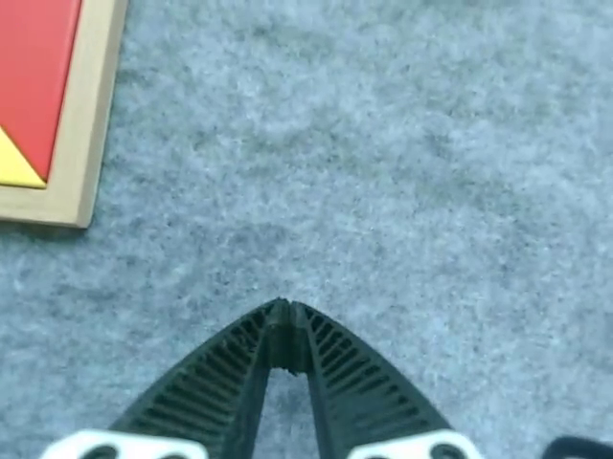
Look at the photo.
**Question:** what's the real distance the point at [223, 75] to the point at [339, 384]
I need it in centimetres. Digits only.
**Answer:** 10.4

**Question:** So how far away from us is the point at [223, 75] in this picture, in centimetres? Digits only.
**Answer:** 14.2

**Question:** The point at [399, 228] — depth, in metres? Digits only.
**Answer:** 0.138

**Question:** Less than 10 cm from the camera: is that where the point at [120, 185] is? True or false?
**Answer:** False.

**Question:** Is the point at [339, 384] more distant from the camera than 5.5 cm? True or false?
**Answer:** True.

